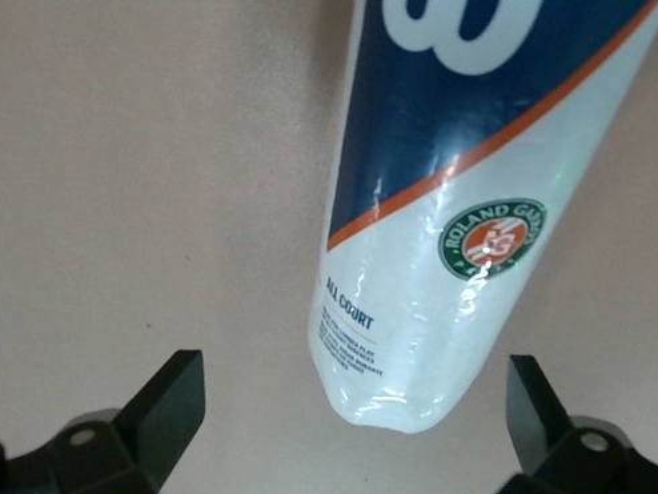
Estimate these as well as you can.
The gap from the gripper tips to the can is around 9.6 cm.
